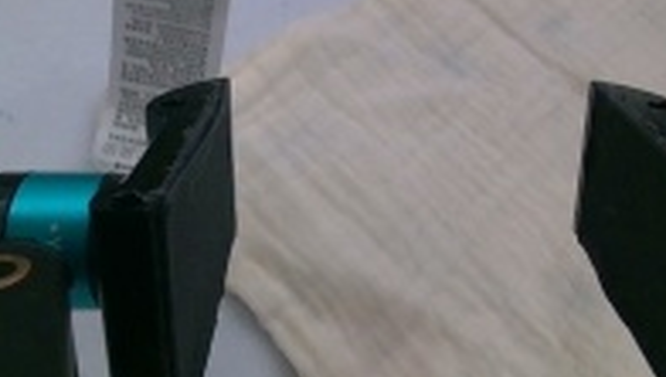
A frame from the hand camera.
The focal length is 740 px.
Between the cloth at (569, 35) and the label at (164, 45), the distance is 15.5 centimetres.
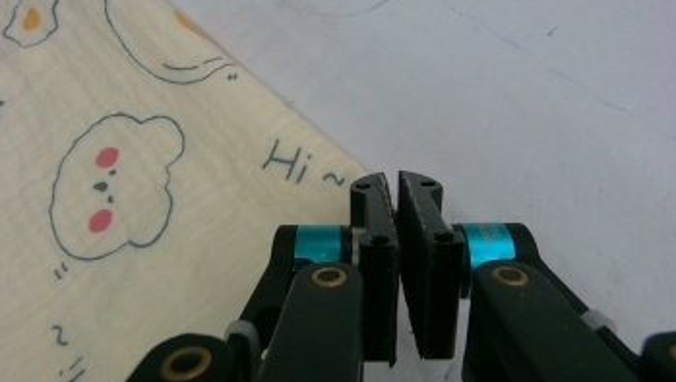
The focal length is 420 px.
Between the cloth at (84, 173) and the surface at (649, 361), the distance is 16.6 centimetres.
